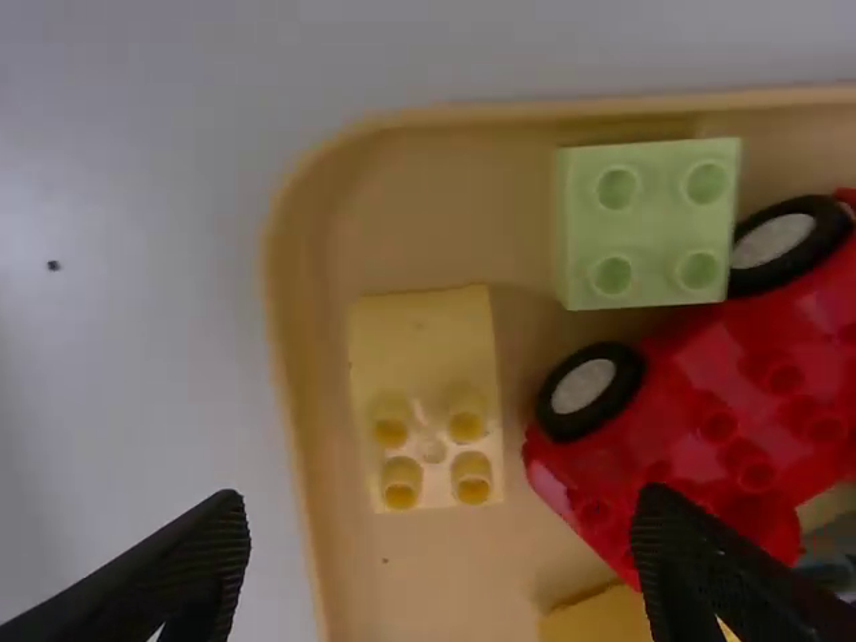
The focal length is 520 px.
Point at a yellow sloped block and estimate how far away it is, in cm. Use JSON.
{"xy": [428, 399], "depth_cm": 11.1}
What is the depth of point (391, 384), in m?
0.111
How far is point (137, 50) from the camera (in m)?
0.113
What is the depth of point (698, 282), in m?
0.105
